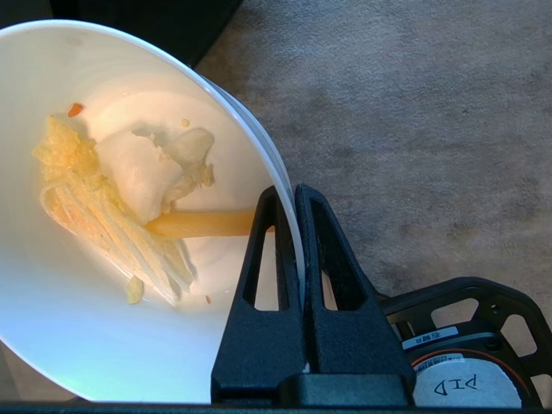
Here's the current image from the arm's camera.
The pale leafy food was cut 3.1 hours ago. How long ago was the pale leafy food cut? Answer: 3.1 hours ago
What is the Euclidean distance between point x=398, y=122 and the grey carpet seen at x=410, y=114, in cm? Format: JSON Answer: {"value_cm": 2.7}
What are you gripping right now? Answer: I'm gripping the rim of a white bowl.
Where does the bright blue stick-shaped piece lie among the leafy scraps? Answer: The stick-shaped piece is yellow, not blue, and it lies to the right of the leafy scraps.
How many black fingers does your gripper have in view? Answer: Two black gripper fingers are in view.
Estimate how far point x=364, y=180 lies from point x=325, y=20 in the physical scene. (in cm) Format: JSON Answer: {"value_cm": 31.9}
